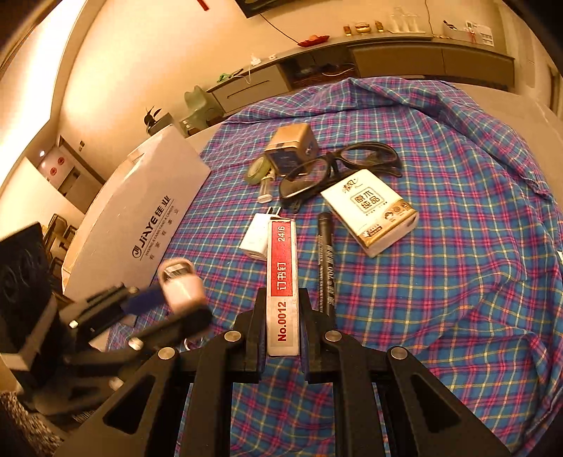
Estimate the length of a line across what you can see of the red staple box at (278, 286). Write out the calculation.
Actual size ≈ 1.5 cm
Endpoints: (266, 287), (298, 286)
Size in pixels = √((298 - 266)² + (287 - 286)²) = 32 px
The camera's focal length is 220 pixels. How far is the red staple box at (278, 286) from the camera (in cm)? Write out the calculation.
Depth = focal length · actual size / size in pixels = 220 · 1.5 / 32 = 10.3 cm
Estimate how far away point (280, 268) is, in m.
0.103
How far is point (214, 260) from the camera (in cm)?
24.3
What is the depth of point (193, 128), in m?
1.764
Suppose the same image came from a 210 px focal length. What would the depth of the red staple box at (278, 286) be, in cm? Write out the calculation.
Depth = focal length · actual size / size in pixels = 210 · 1.5 / 32 = 9.8 cm
